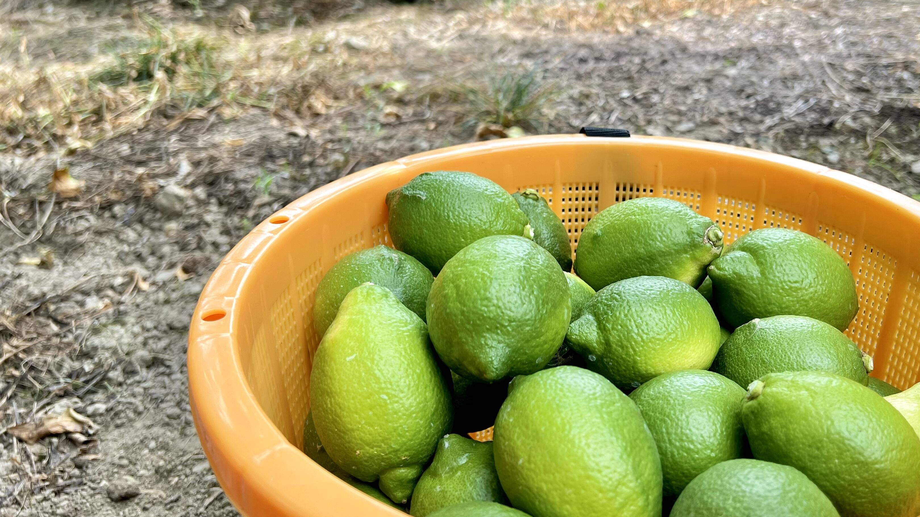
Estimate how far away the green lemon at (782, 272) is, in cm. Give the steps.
Edge pixels: (710, 279), (853, 279)
Physical size ≈ 6.9 cm
Apparent size = 853 - 710 = 143 px
Focal length ≈ 870 px
Depth = focal length * physical size / apparent size = 870 * 6.9 / 143 = 42.0 cm
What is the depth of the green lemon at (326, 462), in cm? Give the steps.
Edge pixels: (308, 414), (405, 511)
Physical size ≈ 5.9 cm
Apparent size = sqrt((405 - 308)^2 + (511 - 414)^2) = 137 px
Depth = focal length * physical size / apparent size = 870 * 5.9 / 137 = 37.5 cm
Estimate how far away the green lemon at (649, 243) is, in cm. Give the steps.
Edge pixels: (577, 246), (723, 240)
Physical size ≈ 7.4 cm
Apparent size = sqrt((723 - 577)^2 + (246 - 240)^2) = 146 px
Depth = focal length * physical size / apparent size = 870 * 7.4 / 146 = 44.1 cm
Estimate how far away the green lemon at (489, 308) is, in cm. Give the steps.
Edge pixels: (497, 234), (497, 380)
Physical size ≈ 5.8 cm
Apparent size = 380 - 234 = 146 px
Depth = focal length * physical size / apparent size = 870 * 5.8 / 146 = 34.6 cm
